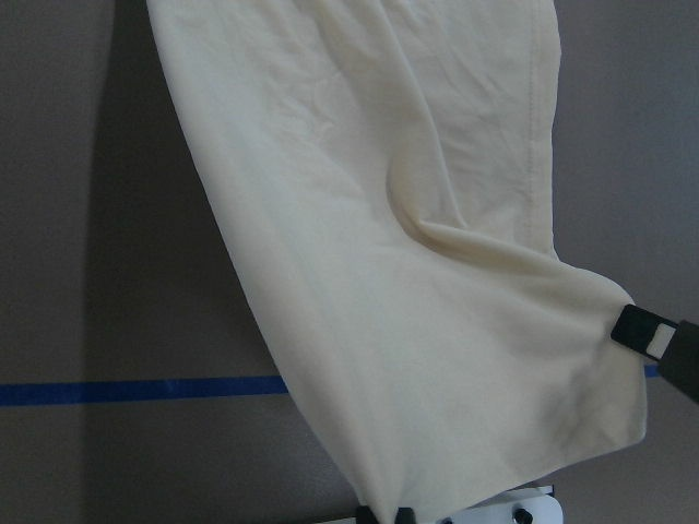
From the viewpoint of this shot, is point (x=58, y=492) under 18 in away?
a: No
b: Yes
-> b: Yes
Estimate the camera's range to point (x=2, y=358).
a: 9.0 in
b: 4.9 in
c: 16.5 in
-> a: 9.0 in
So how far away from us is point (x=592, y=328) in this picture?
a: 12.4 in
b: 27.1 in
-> a: 12.4 in
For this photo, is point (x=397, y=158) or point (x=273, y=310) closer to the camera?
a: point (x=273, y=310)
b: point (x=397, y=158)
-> a: point (x=273, y=310)
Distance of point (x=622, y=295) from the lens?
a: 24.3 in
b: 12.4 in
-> b: 12.4 in
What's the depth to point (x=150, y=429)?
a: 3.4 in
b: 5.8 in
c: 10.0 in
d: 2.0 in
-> c: 10.0 in
